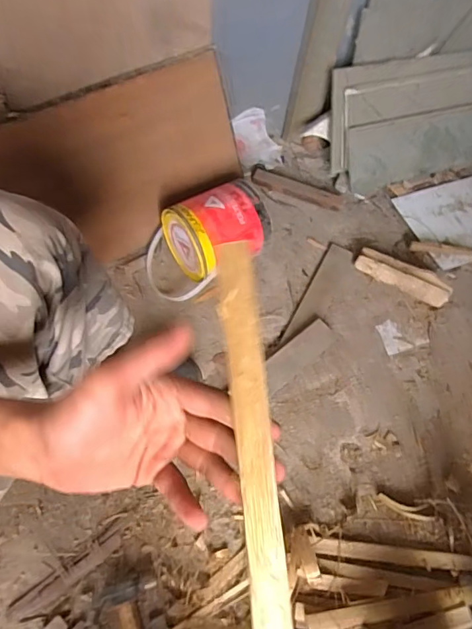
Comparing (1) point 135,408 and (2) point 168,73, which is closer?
(1) point 135,408

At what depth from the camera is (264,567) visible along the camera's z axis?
271mm

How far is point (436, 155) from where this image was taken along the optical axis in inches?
45.37

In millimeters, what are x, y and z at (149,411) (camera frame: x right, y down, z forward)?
(-54, 61, 301)

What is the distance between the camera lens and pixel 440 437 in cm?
82.8

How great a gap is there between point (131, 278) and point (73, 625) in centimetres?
57.2

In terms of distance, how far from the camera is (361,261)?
0.990 metres

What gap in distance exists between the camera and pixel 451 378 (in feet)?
2.926

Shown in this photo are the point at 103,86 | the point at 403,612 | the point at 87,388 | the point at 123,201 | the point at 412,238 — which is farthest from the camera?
the point at 412,238

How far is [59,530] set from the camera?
29.04 inches

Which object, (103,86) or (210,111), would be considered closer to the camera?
(103,86)

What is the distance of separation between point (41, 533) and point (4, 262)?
0.536 metres

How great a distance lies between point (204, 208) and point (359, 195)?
440 mm

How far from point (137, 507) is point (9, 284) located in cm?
53.1

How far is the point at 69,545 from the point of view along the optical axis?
0.730m

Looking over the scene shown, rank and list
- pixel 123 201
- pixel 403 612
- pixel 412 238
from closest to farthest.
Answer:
pixel 403 612
pixel 123 201
pixel 412 238

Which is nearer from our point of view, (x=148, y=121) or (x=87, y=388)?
(x=87, y=388)

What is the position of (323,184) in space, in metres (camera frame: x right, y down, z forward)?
(0.211, -0.310, 1.114)

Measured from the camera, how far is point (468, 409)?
2.831 ft

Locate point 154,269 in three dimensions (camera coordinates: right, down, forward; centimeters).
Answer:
(-16.4, -9.1, 97.1)

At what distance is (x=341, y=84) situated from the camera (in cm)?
102.0

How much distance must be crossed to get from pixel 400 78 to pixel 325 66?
0.177 m

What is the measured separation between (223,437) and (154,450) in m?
0.051
